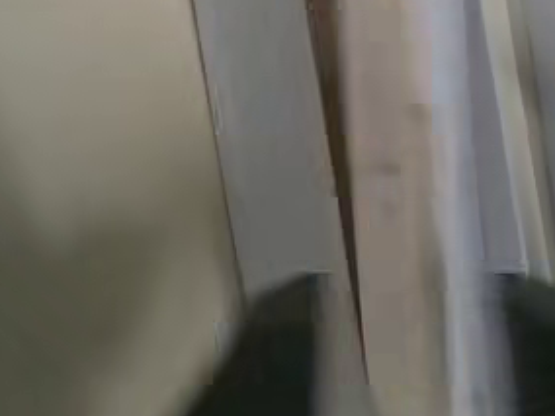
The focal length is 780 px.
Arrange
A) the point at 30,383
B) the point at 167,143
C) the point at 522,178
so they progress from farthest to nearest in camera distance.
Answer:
1. the point at 522,178
2. the point at 167,143
3. the point at 30,383

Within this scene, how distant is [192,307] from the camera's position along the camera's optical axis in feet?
0.399

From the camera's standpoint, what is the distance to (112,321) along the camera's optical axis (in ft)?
0.352

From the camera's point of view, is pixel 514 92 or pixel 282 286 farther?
pixel 514 92

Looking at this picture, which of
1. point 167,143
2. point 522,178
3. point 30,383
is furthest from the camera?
point 522,178

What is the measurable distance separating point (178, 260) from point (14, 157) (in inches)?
1.26

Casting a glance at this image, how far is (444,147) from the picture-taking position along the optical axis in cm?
10.6

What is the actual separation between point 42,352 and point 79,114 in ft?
0.107

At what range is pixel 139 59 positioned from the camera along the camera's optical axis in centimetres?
12.0

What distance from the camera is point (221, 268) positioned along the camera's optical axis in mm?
130

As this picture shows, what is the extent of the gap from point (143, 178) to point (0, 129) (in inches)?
0.97

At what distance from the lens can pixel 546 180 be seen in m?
0.311

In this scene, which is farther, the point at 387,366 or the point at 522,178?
the point at 522,178

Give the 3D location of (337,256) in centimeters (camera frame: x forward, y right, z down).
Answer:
(11.1, 0.9, 0.7)

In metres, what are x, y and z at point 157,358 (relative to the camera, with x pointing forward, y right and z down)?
(0.113, -0.017, 0.022)

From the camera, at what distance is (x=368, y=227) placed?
0.110 metres

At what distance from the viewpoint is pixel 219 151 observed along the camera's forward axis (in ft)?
0.435

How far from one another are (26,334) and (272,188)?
0.148 feet

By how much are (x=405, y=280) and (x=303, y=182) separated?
0.068 ft

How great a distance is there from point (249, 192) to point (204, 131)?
0.042 feet

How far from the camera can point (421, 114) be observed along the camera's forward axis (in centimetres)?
10.5

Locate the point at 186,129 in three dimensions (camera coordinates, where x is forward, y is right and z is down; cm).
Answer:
(12.7, -1.4, -1.3)
